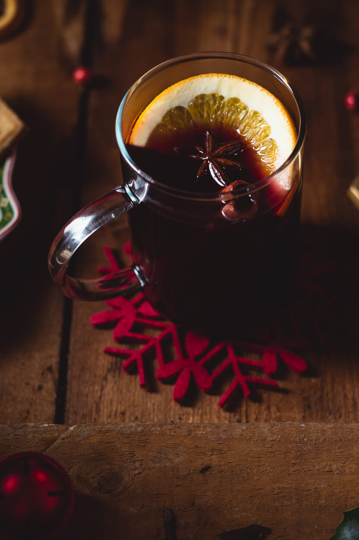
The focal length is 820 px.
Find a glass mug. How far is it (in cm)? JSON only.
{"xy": [195, 225], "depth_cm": 34.7}
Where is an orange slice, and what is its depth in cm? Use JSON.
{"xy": [222, 110], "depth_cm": 37.8}
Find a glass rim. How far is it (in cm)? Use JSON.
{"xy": [241, 189], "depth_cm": 32.9}
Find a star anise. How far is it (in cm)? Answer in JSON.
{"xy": [217, 157], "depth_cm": 35.7}
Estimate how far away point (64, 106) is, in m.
0.502
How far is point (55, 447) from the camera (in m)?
0.373
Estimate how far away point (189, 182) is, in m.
0.360
